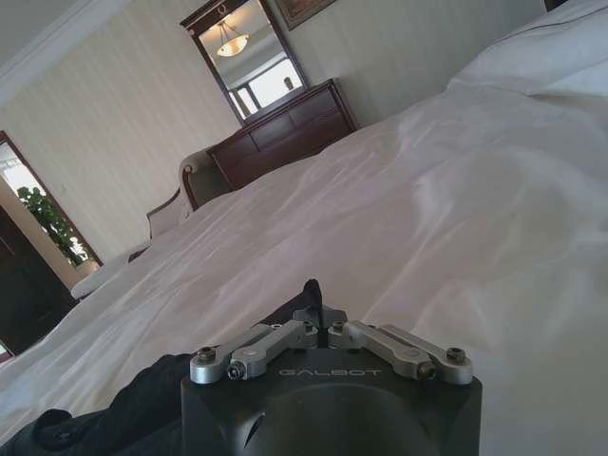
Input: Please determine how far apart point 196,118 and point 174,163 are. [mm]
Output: 518 millimetres
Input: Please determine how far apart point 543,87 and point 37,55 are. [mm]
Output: 4186 millimetres
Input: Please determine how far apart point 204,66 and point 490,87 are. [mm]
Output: 2951 millimetres
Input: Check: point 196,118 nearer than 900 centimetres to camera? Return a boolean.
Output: true
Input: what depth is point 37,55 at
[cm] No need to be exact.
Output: 339 centimetres
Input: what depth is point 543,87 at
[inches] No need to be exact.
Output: 24 inches
